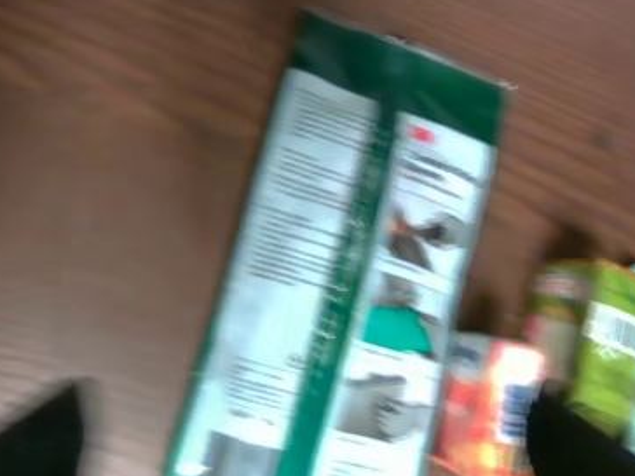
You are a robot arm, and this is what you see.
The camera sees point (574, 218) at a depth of 14.5 in.
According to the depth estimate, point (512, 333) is 13.8 in from the camera.
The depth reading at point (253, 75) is 12.4 in.
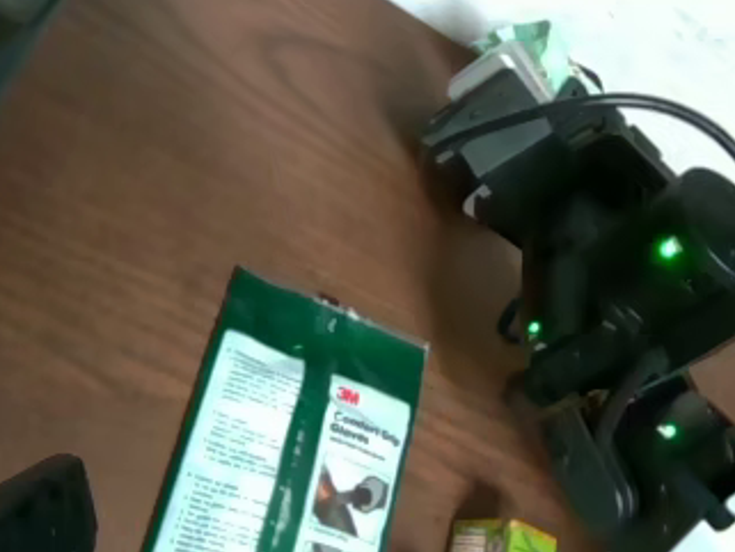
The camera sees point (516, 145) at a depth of 15.7 in.
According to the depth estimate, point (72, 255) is 15.8 in from the camera.
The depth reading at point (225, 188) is 18.1 in.
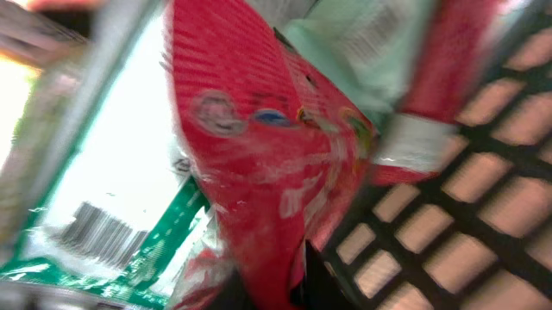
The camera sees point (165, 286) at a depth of 6.6 in.
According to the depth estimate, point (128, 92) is 4.7 in from the camera.
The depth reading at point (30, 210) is 5.4 in.
